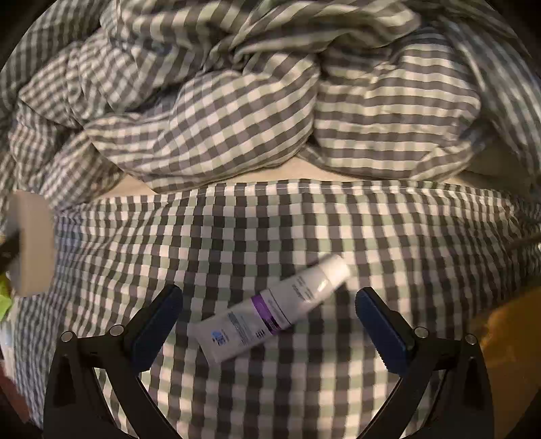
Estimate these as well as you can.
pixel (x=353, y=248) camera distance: 15 cm
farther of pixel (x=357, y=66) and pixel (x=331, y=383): pixel (x=357, y=66)
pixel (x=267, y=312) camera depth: 12 cm
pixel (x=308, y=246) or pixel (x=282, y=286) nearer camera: pixel (x=282, y=286)
